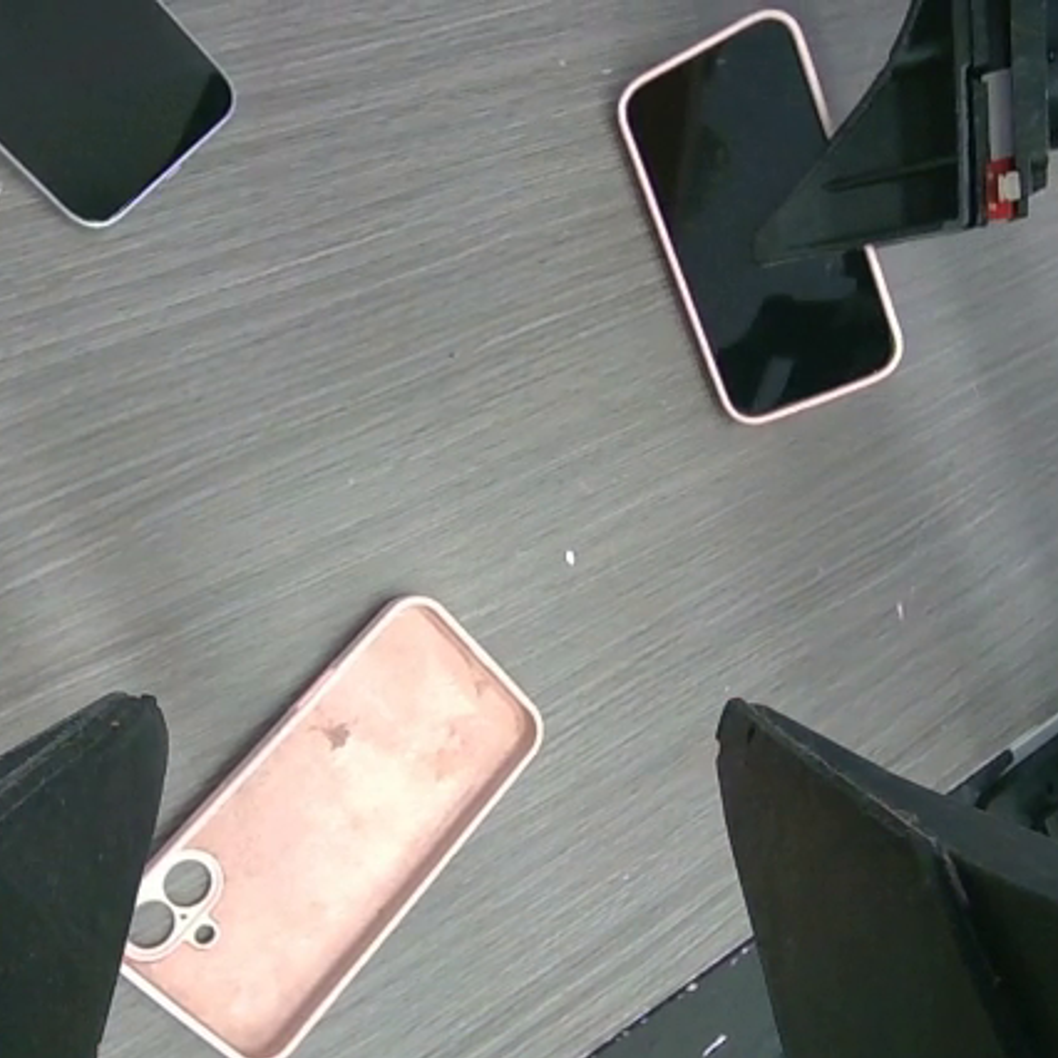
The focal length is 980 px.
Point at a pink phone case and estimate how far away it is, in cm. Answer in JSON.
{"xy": [291, 875], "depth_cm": 34.4}
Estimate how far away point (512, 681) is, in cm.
38.6
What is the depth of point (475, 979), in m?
0.377
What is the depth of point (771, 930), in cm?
12.5
